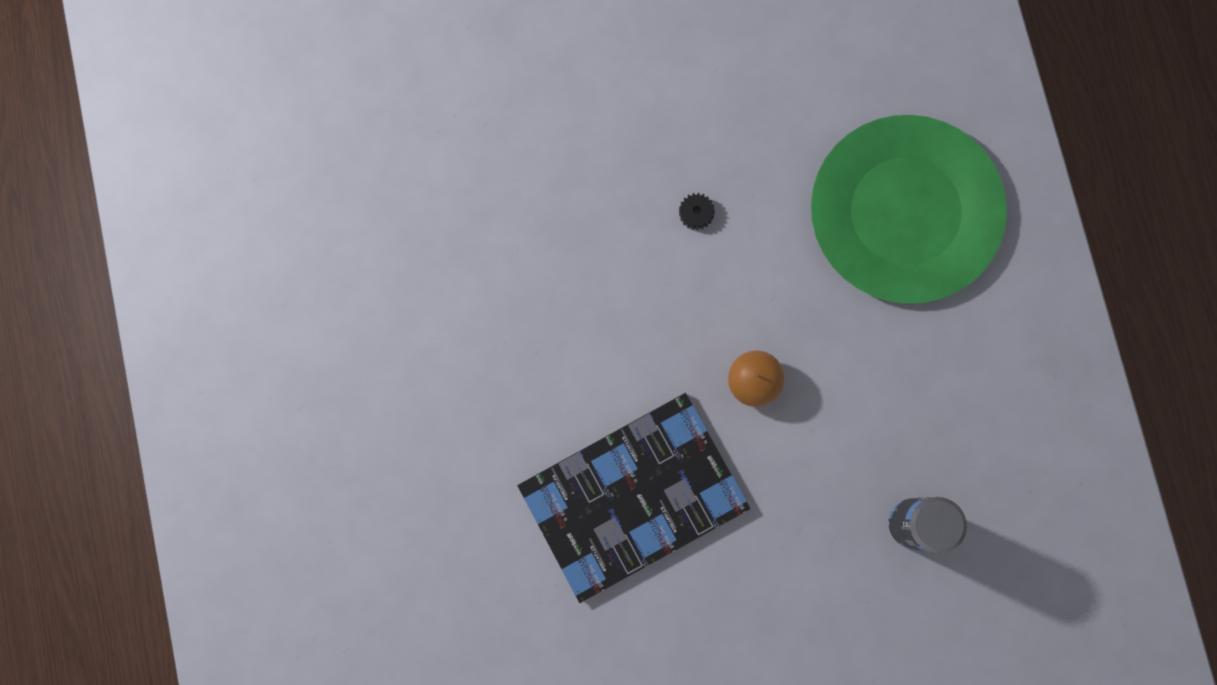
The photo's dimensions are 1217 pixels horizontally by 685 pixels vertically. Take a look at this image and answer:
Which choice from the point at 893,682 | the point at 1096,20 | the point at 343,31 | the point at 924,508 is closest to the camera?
the point at 924,508

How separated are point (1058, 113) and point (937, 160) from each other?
0.91 meters

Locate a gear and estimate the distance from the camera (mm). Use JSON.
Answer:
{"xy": [696, 204], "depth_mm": 1350}

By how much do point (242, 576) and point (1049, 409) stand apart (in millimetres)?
879

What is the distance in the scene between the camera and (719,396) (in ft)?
4.38

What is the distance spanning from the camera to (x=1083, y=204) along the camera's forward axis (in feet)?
6.93

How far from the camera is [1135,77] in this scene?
2137 millimetres

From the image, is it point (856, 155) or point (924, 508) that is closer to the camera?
point (924, 508)

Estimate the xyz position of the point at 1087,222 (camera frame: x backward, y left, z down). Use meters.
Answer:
(-2.109, -0.813, -0.204)

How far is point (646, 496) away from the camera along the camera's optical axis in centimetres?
131.3

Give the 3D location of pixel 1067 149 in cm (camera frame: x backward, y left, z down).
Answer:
(-212.7, -78.6, -33.1)

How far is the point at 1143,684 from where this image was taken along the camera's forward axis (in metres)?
1.27

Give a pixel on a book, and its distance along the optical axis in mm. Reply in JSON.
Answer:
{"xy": [633, 497], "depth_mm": 1313}

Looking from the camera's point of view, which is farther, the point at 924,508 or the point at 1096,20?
the point at 1096,20

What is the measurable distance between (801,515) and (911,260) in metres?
0.30

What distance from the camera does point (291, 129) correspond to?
1404mm

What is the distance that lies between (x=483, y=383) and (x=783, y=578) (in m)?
0.38

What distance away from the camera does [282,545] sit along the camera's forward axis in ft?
4.40

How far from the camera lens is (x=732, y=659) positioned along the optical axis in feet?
4.26
